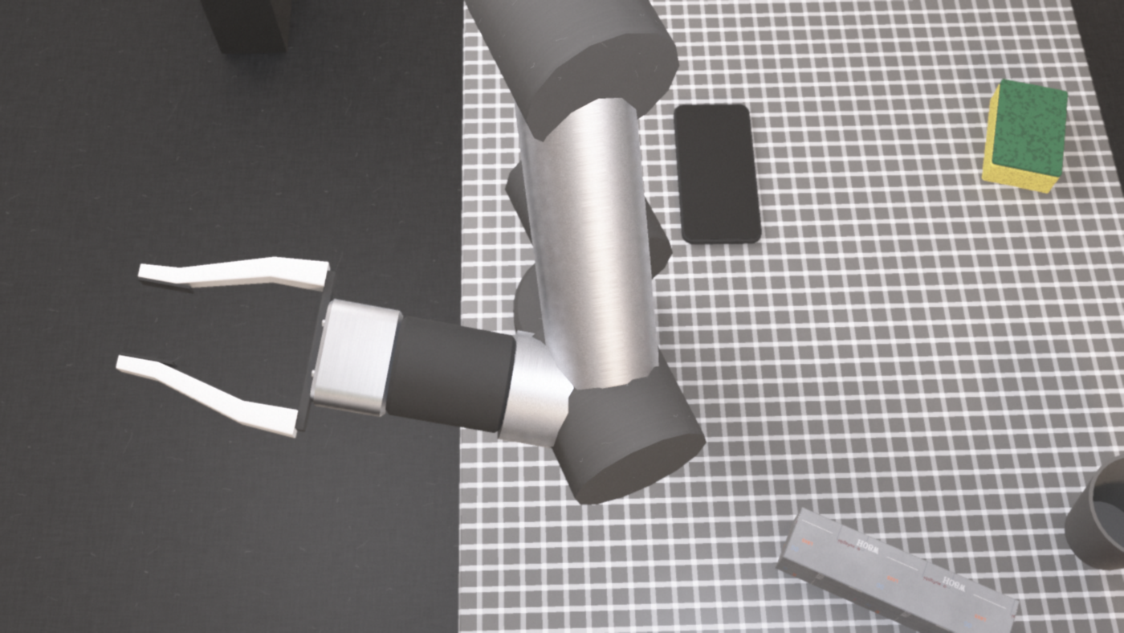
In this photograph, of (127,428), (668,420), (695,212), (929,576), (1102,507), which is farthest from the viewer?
(127,428)

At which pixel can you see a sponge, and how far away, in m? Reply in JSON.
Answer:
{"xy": [1025, 136], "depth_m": 1.141}

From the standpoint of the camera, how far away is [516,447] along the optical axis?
1040 mm

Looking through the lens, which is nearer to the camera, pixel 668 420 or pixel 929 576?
pixel 668 420

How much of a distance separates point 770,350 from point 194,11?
145.3 centimetres

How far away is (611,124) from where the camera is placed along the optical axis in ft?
2.277

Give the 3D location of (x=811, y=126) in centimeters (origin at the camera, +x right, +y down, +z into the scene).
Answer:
(25.1, -19.1, 118.7)

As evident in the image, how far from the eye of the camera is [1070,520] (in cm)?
99.1

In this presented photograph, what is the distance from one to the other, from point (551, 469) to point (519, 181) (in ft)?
0.878

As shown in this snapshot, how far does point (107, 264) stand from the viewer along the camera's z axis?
1.891 meters

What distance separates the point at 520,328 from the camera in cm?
105.2

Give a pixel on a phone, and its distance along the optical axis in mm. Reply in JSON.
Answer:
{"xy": [716, 174], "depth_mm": 1153}

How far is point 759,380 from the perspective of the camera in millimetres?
1069

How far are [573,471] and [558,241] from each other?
153 millimetres

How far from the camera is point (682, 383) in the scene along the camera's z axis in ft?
3.500

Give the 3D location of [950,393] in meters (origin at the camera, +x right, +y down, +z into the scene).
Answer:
(0.350, 0.069, 1.064)

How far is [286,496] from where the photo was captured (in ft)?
5.670

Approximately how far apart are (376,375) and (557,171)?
0.607ft

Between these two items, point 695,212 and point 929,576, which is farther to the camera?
point 695,212
